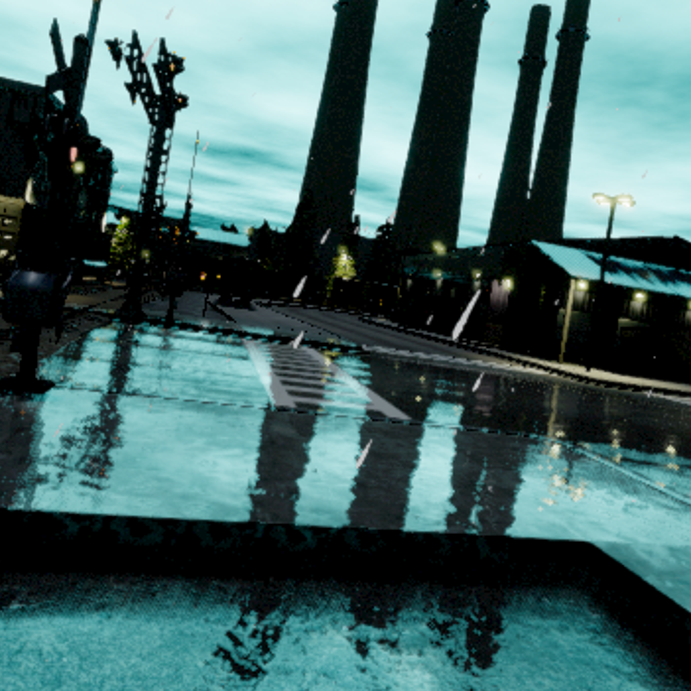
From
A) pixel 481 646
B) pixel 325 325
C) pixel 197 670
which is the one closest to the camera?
pixel 197 670

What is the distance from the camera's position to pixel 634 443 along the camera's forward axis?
1415 centimetres

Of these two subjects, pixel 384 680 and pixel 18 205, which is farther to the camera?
pixel 18 205

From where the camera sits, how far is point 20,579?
5080mm

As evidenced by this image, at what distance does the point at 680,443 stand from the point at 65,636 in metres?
14.8

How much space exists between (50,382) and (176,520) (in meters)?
5.38

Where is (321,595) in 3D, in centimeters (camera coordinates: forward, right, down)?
(544, -17, 206)

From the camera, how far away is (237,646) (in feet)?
14.9

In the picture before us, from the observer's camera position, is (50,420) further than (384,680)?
Yes

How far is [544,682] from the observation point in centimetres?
458

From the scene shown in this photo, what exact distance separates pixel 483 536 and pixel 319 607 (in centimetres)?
172

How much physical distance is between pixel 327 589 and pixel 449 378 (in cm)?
1713

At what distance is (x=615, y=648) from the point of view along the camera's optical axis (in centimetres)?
518

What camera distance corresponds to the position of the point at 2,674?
382cm

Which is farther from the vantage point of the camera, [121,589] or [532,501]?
[532,501]

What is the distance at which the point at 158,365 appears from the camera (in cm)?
1537

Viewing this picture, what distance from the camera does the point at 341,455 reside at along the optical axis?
27.0ft

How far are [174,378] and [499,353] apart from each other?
28.8 meters

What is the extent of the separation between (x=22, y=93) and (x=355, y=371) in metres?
49.4

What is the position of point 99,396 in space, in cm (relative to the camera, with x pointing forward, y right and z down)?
(966, -359, 72)

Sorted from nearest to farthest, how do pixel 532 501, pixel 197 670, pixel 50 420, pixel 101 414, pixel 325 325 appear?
pixel 197 670
pixel 532 501
pixel 50 420
pixel 101 414
pixel 325 325

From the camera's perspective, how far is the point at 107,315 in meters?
24.8

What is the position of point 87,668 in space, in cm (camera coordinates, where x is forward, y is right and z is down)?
(408, -153, 193)
